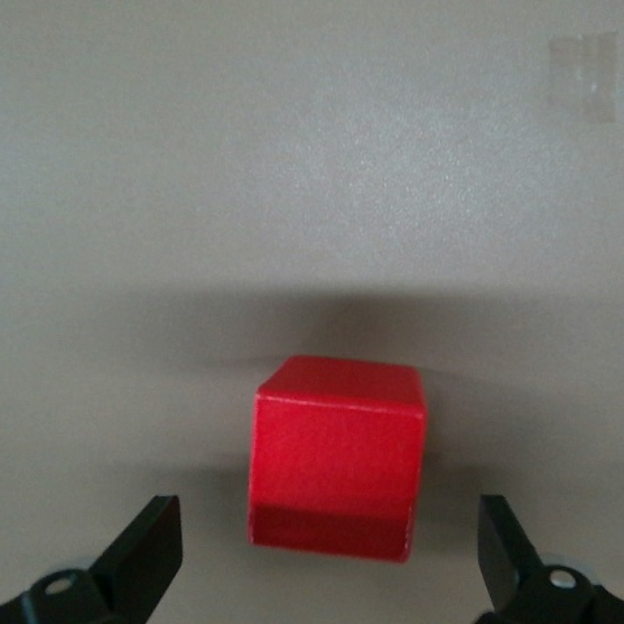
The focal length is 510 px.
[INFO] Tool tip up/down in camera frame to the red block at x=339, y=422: up
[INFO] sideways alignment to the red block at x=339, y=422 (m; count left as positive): -0.004
